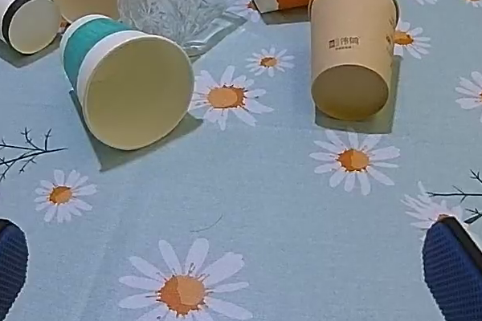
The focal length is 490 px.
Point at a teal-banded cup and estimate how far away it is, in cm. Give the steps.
Location: (131, 79)
Endpoints: (101, 141), (140, 32)
Size in the image = sqrt((140 - 101)**2 + (141 - 32)**2) = 116 px
Physical size ~ 7.3 cm
Depth = focal length * physical size / size in the image = 490 * 7.3 / 116 = 30.8 cm
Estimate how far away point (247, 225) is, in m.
0.267
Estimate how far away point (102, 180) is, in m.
0.300
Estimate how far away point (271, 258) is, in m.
0.249
